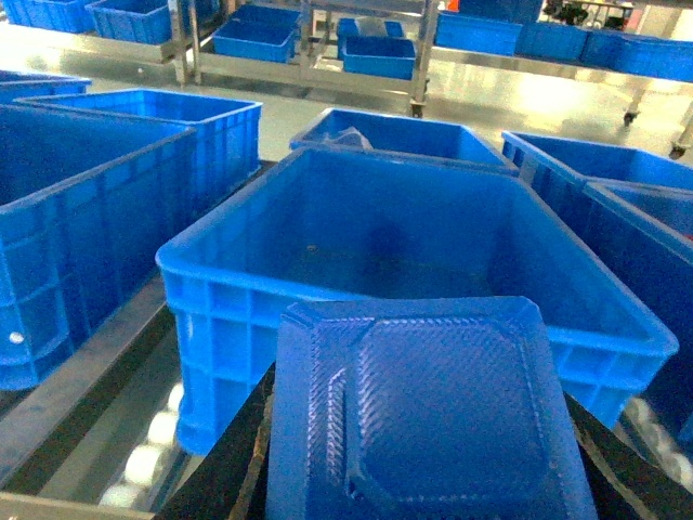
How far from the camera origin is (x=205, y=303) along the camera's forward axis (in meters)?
0.27

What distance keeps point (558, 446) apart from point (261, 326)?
0.747 feet

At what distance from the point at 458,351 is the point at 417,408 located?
0.01 metres

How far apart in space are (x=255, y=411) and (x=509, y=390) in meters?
0.04

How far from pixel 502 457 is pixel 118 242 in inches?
19.91

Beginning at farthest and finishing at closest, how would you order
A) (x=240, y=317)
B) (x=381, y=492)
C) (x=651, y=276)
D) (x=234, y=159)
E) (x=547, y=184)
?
(x=234, y=159) → (x=547, y=184) → (x=651, y=276) → (x=240, y=317) → (x=381, y=492)

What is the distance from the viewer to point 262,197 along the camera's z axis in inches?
17.17

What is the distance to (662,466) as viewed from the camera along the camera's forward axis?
408mm

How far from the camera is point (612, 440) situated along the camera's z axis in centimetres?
7.0

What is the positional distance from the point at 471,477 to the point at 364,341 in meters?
0.02

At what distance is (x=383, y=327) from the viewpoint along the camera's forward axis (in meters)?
0.07

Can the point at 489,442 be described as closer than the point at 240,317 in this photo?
Yes

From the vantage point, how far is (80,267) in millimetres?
412

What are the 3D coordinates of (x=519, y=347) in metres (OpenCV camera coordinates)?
(0.025, 0.012, 0.067)

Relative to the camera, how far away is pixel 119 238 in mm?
480

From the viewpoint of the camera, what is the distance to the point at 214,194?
0.83 metres

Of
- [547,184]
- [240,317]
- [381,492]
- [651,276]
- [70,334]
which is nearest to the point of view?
[381,492]

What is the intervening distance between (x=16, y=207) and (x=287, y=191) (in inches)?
11.00

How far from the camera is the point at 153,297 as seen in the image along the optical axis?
1.613 ft

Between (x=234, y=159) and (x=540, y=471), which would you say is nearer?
(x=540, y=471)

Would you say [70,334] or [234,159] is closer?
[70,334]

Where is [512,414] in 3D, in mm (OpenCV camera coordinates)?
(23, 21, 64)

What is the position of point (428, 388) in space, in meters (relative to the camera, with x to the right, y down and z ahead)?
(0.011, 0.017, 0.064)
